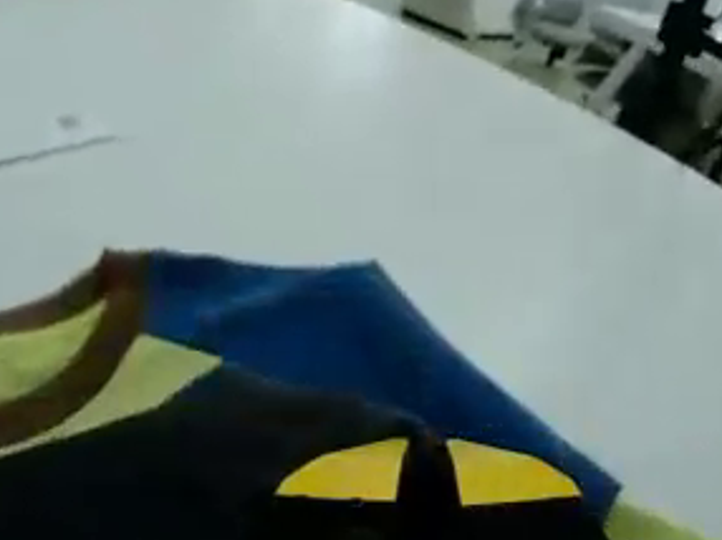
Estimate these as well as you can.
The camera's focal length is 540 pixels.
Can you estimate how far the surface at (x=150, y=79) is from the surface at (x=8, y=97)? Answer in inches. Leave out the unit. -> 4.8
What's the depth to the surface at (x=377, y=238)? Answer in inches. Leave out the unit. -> 11.0
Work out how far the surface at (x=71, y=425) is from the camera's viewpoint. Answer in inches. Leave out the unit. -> 6.3
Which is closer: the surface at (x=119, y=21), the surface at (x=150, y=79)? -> surface at (x=150, y=79)
